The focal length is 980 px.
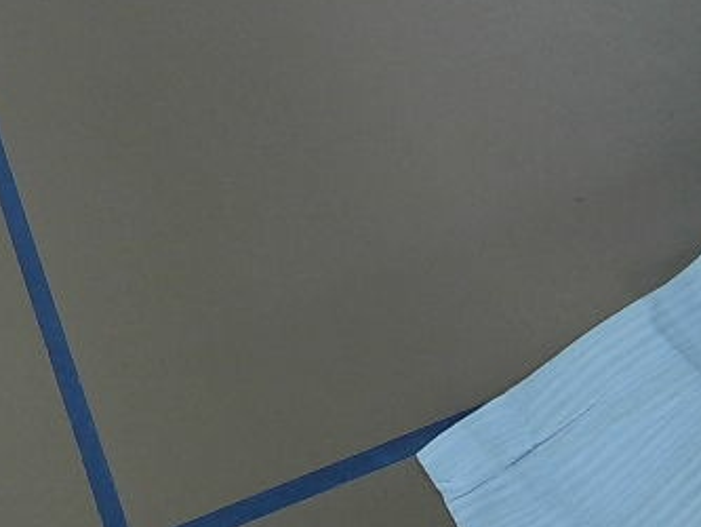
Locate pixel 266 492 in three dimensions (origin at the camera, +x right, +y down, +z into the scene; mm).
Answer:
(-37, 101, 428)

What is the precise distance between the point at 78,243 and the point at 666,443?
0.945 ft

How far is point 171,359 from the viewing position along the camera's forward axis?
45.0 centimetres

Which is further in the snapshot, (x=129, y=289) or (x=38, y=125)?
(x=38, y=125)

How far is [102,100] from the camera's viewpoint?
0.50 m

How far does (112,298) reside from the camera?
46.1 centimetres

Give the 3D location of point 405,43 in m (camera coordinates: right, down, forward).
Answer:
(0.028, -0.115, 0.520)

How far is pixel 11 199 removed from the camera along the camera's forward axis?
480 mm

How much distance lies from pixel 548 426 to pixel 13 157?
292mm

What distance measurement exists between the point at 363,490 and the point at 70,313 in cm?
16.1

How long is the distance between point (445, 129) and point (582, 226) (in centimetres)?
8.3

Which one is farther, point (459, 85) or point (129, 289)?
point (459, 85)

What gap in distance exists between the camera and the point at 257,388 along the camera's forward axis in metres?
0.45

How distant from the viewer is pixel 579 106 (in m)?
0.51

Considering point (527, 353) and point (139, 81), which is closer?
point (527, 353)

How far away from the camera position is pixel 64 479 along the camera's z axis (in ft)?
1.40

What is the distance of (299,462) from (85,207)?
16.6cm

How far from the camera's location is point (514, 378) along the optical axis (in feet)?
1.49

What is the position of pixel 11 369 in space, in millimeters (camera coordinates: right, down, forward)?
(-158, 49, 446)

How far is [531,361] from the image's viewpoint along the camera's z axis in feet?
1.50

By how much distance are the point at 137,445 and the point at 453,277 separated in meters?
0.17
